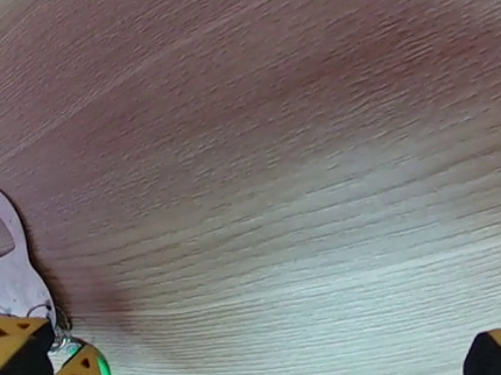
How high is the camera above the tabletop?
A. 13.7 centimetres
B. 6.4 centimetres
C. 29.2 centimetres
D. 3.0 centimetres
A. 13.7 centimetres

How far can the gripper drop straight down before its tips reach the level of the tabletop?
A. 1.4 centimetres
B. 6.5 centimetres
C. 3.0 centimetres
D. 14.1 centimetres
B. 6.5 centimetres

